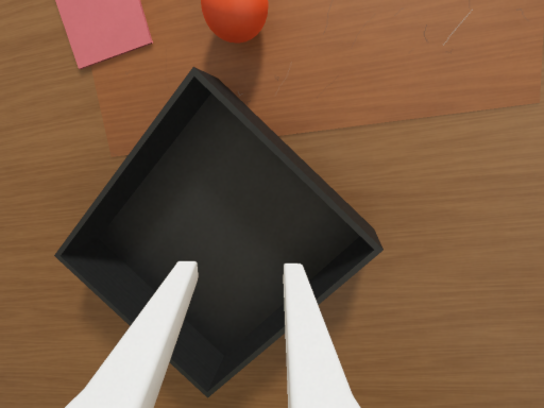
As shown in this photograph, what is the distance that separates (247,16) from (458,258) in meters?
0.222

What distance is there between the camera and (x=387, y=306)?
0.829ft

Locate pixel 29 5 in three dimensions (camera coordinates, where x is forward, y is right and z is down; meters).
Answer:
(0.250, -0.192, -0.157)

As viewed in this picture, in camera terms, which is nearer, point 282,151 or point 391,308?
point 282,151

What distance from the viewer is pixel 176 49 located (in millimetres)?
236

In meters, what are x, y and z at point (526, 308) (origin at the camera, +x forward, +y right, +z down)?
(0.234, 0.189, 0.078)

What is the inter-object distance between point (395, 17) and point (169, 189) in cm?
20.6

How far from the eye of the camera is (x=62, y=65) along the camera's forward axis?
0.840 ft

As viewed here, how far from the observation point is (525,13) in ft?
0.637

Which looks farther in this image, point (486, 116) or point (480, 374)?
point (480, 374)

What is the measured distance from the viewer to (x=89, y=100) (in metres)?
0.259

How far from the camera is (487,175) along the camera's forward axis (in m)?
0.219

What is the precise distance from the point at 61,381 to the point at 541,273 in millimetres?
455

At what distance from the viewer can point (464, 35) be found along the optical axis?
20.2 centimetres

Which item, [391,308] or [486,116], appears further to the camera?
[391,308]

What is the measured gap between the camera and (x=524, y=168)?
0.214 meters

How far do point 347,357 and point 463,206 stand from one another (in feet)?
0.507
